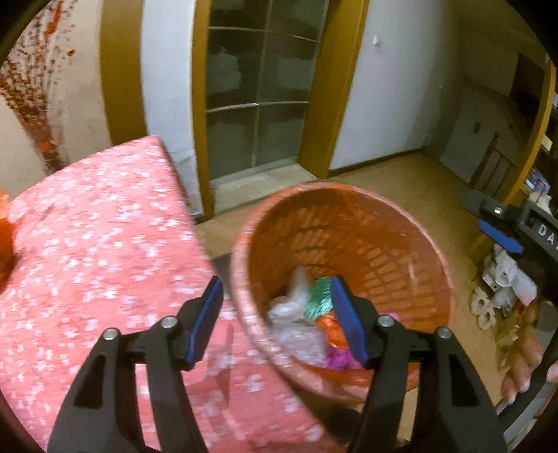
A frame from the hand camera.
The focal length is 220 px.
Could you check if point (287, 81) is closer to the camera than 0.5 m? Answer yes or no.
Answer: no
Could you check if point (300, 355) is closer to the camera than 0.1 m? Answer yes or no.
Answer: no
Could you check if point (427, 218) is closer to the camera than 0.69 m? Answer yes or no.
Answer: no
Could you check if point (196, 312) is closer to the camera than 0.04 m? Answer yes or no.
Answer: no
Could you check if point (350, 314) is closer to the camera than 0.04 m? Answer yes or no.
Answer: no
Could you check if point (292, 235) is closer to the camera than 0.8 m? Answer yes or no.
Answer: yes
